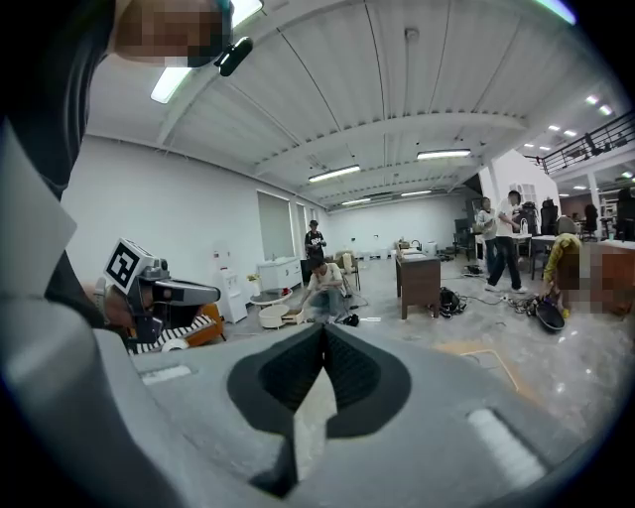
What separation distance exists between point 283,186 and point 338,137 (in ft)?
7.14

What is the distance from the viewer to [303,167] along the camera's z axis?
3.29 meters

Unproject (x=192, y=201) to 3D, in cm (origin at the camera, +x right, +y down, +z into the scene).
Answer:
(-204.6, -73.6, 192.3)

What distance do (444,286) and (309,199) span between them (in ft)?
15.32

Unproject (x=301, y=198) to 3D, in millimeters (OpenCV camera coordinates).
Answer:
(-664, -1658, 4924)

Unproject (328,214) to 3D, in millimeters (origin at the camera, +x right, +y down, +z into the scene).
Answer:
(310, -1257, 5618)

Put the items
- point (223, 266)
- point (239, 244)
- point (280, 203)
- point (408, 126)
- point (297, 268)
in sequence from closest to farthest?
point (408, 126) < point (223, 266) < point (239, 244) < point (297, 268) < point (280, 203)

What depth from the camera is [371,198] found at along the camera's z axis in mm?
5200

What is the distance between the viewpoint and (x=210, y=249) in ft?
7.16

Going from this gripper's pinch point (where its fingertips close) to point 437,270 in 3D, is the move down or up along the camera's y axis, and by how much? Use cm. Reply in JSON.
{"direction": "down", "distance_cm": 21.2}

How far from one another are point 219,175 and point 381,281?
13.696ft

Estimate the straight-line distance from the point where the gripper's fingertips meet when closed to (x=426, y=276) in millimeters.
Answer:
1944

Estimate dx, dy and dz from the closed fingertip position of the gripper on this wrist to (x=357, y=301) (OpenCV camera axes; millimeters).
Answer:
(664, 897, 2439)

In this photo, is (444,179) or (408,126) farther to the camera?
(444,179)

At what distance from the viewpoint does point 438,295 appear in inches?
59.70

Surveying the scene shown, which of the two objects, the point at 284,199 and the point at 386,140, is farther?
the point at 284,199

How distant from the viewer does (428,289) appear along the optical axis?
5.125 feet

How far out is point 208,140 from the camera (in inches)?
70.29

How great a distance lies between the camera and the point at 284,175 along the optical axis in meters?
3.56

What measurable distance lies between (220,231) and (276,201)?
1919mm

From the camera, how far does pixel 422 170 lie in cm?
369.8

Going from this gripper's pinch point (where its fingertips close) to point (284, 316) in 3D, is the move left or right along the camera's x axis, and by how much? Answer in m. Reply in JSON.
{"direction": "left", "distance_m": 0.501}

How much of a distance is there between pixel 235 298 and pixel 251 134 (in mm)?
2670

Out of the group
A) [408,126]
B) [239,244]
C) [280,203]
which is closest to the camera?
[408,126]

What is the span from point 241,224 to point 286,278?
1.45 meters

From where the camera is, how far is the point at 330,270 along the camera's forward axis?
2.07 m

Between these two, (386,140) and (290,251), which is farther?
(290,251)
